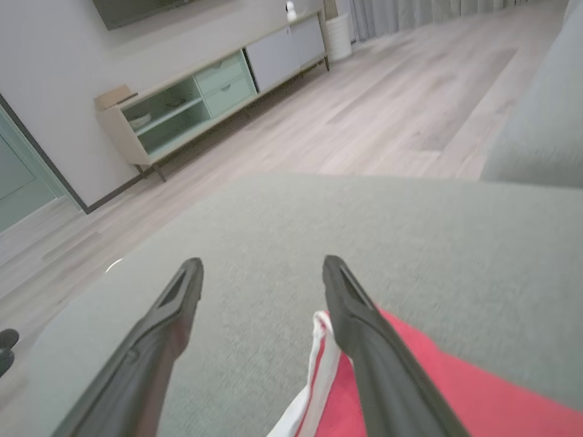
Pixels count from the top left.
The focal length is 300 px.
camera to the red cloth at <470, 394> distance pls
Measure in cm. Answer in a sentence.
The z-distance from the camera to the red cloth at <470, 394> is 15.7 centimeters.

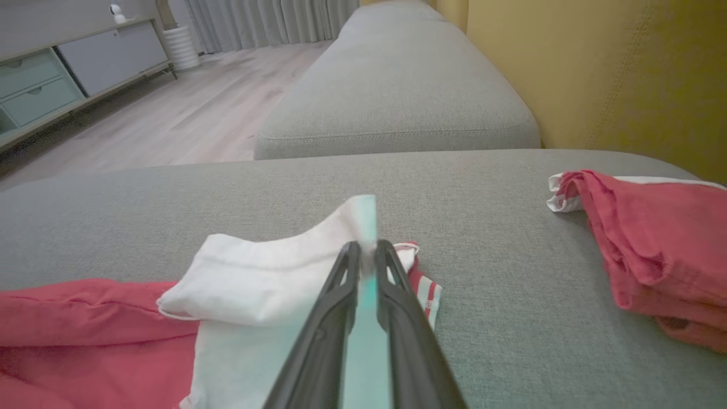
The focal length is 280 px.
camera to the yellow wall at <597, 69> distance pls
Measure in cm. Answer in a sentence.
The z-distance from the camera to the yellow wall at <597, 69> is 39.8 centimeters.

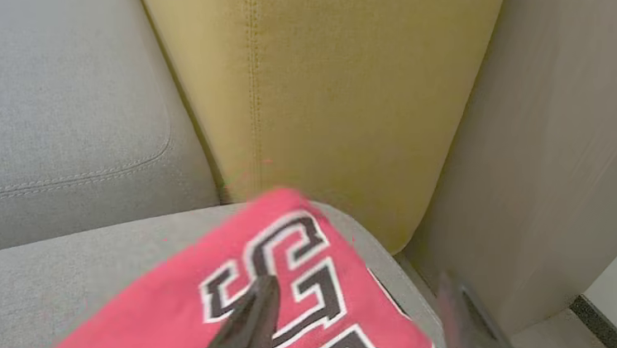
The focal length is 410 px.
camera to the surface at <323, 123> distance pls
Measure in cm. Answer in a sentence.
The z-distance from the camera to the surface at <323, 123> is 45.6 centimeters.

